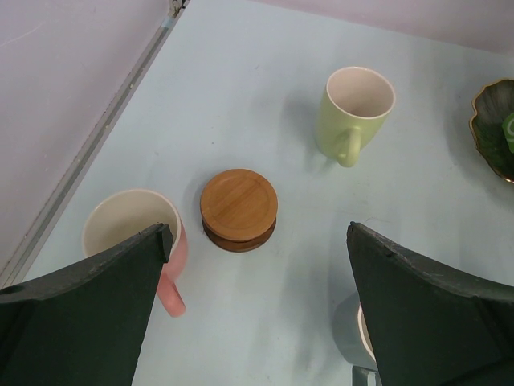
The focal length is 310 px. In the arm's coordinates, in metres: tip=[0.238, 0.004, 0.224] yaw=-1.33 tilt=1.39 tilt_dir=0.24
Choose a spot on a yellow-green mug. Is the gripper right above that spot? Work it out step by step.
Yellow-green mug: pixel (357, 100)
Going straight down, the gripper lands at: (249, 308)
Gap right in the picture ≈ 0.135 m
Gap up in the picture ≈ 0.245 m
Picture right, in the arm's axes = (cos(yaw), sin(yaw)) = (cos(-1.33), sin(-1.33)) = (0.238, -0.971)
Picture up, in the arm's axes = (-sin(yaw), cos(yaw)) = (0.971, 0.238)
Move = gap right · picture right + gap up · picture up = 0.135 · (0.238, -0.971) + 0.245 · (0.971, 0.238) = (0.270, -0.073) m
Goal = tip + move = (0.238, 0.004) + (0.270, -0.073) = (0.508, -0.069) m
Distance to move = √(0.270² + (-0.073)²) = 0.280 m
Lined up (within 0.02 m)? 0.280 ≥ 0.02, so no
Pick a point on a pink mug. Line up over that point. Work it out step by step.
Pink mug: pixel (132, 209)
Going straight down, the gripper lands at: (249, 308)
Gap right in the picture ≈ -0.112 m
Gap up in the picture ≈ 0.075 m
Picture right, in the arm's axes = (cos(yaw), sin(yaw)) = (cos(-1.33), sin(-1.33)) = (0.238, -0.971)
Picture up, in the arm's axes = (-sin(yaw), cos(yaw)) = (0.971, 0.238)
Move = gap right · picture right + gap up · picture up = -0.112 · (0.238, -0.971) + 0.075 · (0.971, 0.238) = (0.046, 0.127) m
Goal = tip + move = (0.238, 0.004) + (0.046, 0.127) = (0.284, 0.131) m
Distance to move = √(0.046² + 0.127²) = 0.135 m
Lined up before the move (within 0.02 m)? 0.135 ≥ 0.02, so no
